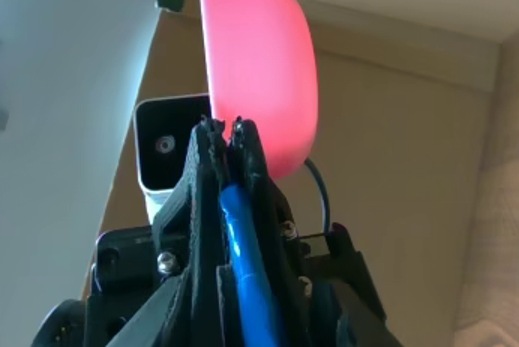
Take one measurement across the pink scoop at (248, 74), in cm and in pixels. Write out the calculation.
True size: about 3.3 cm
Edge pixels: (209, 79), (315, 68)
Apparent size = sqrt((315 - 209)^2 + (79 - 68)^2) = 107 px
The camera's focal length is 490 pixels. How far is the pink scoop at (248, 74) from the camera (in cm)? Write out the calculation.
Distance from the camera = focal length * true size / apparent size = 490 * 3.3 / 107 = 15.1 cm
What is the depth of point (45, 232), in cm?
247.5
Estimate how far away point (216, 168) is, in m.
0.11
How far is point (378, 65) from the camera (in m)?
1.02
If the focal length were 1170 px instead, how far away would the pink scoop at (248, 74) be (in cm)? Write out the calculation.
Distance from the camera = focal length * true size / apparent size = 1170 * 3.3 / 107 = 36.1 cm
